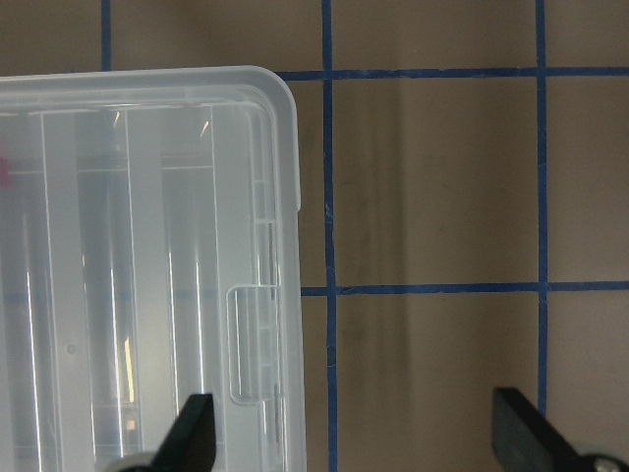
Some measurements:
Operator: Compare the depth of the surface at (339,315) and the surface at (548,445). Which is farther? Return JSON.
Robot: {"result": "surface at (339,315)"}
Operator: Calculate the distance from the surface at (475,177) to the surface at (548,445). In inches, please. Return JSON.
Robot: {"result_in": 16.8}
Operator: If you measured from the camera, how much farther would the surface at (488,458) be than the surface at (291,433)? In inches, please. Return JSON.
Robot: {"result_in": 6.8}
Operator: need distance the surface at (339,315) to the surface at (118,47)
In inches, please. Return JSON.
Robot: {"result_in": 15.0}
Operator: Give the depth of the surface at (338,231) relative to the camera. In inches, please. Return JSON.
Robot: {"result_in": 20.0}
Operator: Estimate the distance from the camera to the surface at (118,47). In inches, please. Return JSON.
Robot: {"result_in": 19.5}
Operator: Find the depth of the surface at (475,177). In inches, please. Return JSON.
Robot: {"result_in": 19.9}
